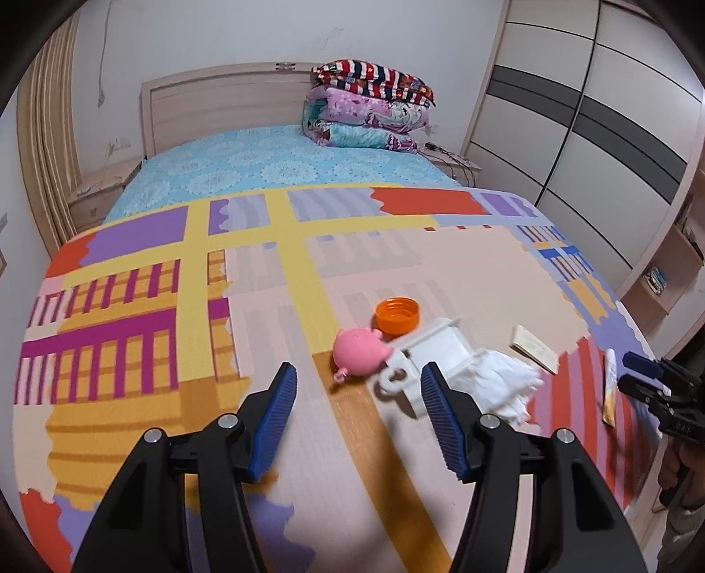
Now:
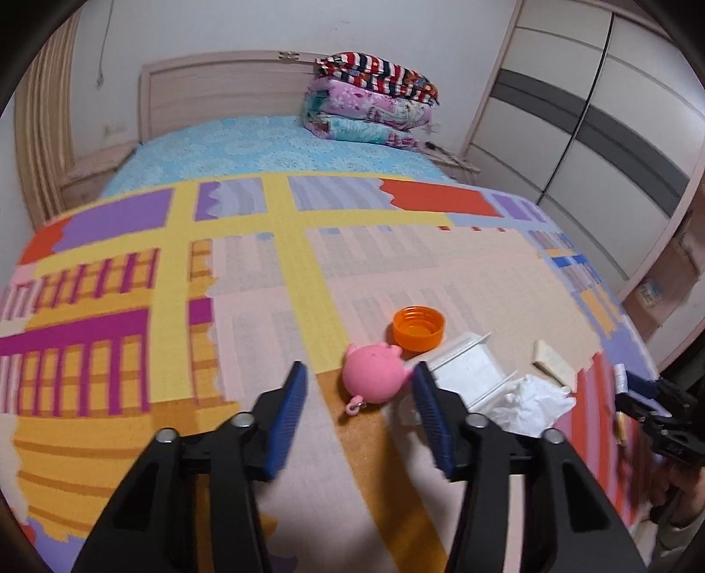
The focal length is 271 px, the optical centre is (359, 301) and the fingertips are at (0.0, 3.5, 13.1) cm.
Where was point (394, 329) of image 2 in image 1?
[376, 317]
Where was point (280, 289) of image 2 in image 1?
[283, 288]
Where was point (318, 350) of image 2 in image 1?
[314, 336]
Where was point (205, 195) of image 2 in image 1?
[216, 212]
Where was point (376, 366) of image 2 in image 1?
[359, 345]
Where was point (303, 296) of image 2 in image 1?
[302, 294]
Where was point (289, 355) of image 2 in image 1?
[291, 341]
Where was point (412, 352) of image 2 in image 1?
[392, 335]
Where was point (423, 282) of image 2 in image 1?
[406, 278]
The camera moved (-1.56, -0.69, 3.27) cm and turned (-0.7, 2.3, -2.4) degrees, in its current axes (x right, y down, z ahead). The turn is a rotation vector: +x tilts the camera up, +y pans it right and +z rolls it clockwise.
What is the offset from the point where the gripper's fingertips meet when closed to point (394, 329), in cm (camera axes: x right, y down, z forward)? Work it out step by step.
In image 1: (376, 317)
Lens distortion: small
Corrected for the turn = (376, 317) rotated by (0.7, -2.3, 2.4) degrees = (364, 314)
Parallax in x = 364 - 394 = -30 px
Pixels from centre = 364 - 359 = 5 px
Depth = (focal length * move right - pixels from centre * move ahead) / parallax = (271 * (-1.56) - 5 * 3.27) / (-30) = (-422.76 - 16.35) / (-30) = -439.11 / (-30) = 14.6 cm
Right of the camera = (x - centre x) * depth / focal length = (394 - 359) * 14.6 / 271 = 1.9 cm
Down from the camera = (y - centre y) * depth / focal length = (329 - 301) * 14.6 / 271 = 1.5 cm
From the fingertips = (right, down, depth) - fingertips = (1.9, 1.5, 14.6) - (0.0, 3.5, 13.1) = (1.9, -2.0, 1.5) cm
Would closing now pinch that exact spot? no
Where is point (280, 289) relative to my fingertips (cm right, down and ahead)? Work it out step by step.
In image 1: (283, 288)
Lens distortion: small
Corrected for the turn = (283, 288) rotated by (0.7, -2.3, 2.4) degrees = (272, 281)
Parallax in x = 272 - 280 = -8 px, too small to triangulate
Estimated depth: about 16.1 cm
Right of the camera: about -4.9 cm
Down from the camera: about -0.7 cm
From the fingertips = (right, down, depth) - fingertips = (-4.9, -0.7, 16.1) - (0.0, 3.5, 13.1) = (-4.9, -4.2, 3.0) cm
Would closing now pinch that exact spot? no
